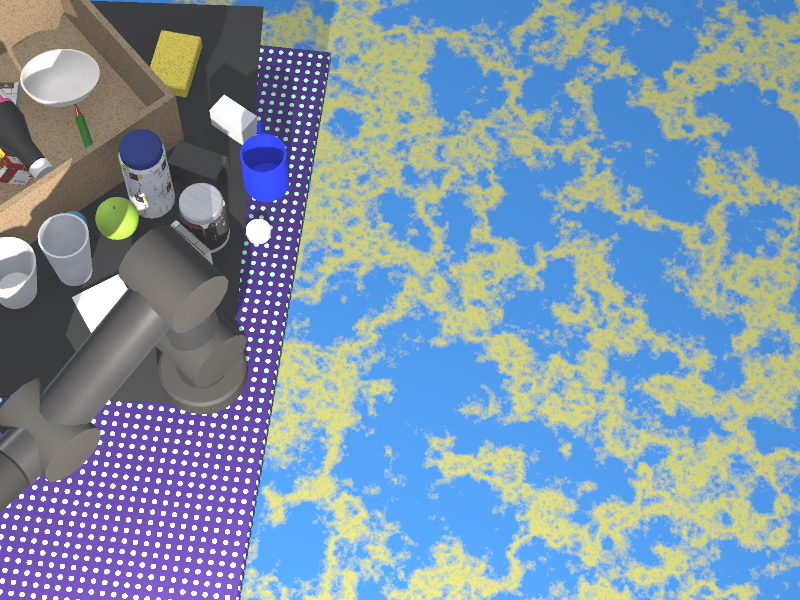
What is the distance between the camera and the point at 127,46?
2714 mm

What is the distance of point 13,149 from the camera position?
2.657 m

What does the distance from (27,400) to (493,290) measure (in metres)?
1.210

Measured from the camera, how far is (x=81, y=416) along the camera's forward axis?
7.854 ft

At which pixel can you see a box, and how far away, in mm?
(198, 166), 2709 mm

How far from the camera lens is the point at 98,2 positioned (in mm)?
2892

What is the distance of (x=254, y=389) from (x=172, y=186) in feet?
1.060

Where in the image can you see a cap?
(258, 231)

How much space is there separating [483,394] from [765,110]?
0.796 meters

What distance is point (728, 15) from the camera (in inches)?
145.17

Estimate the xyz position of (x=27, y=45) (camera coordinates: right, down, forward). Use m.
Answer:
(-0.558, -0.381, 2.854)

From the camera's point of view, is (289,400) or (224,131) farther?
(289,400)

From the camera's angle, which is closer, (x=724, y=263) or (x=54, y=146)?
(x=54, y=146)

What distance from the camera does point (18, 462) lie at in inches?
93.66

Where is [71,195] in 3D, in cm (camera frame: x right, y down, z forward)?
(-46.3, -14.7, 268.7)

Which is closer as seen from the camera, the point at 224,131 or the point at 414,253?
the point at 224,131

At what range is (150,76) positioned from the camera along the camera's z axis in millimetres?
2691

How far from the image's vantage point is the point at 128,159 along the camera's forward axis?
259.6 cm
